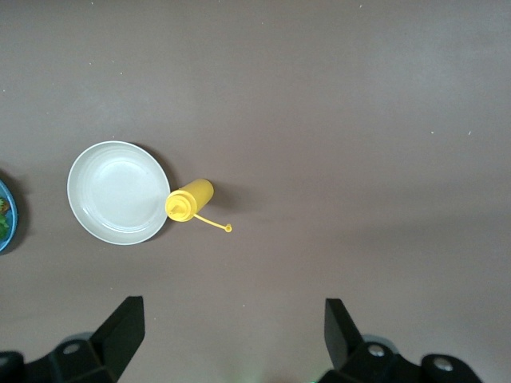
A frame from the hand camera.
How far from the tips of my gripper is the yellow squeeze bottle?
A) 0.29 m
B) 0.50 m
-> A)
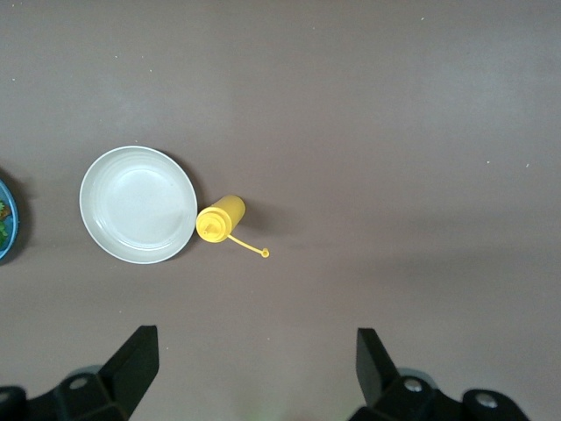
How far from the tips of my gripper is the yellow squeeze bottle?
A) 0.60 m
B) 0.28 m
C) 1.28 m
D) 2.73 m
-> B)
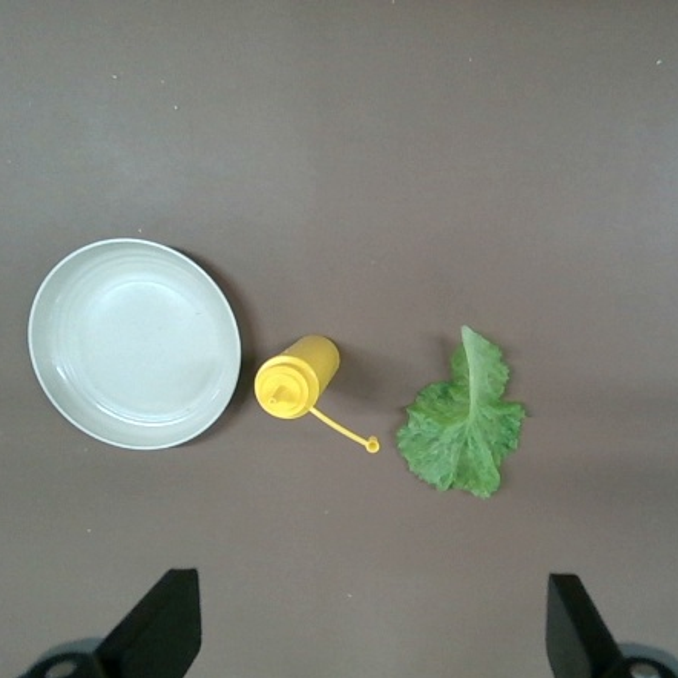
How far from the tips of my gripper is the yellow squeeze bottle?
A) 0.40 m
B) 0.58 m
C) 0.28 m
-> C)
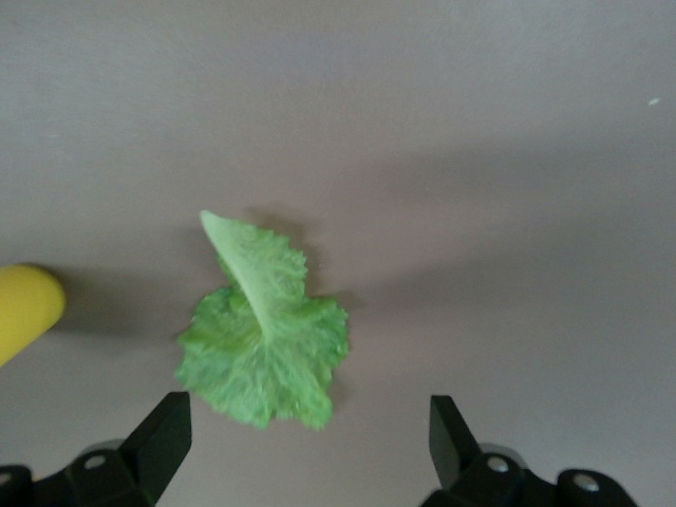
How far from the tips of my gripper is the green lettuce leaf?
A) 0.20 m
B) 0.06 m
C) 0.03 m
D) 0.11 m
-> D)
